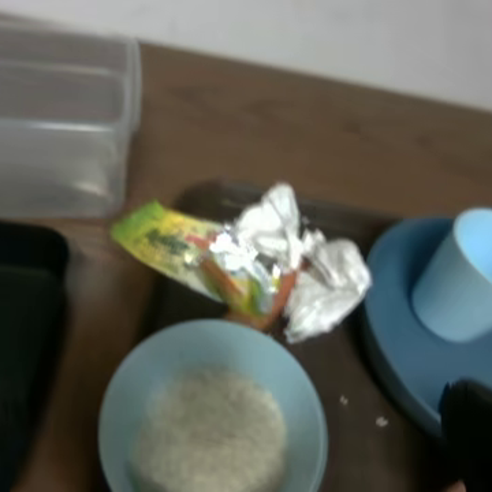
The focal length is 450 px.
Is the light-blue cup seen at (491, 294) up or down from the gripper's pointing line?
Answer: down
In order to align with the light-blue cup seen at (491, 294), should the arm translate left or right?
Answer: right
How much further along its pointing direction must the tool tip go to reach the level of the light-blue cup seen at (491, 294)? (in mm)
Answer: 172
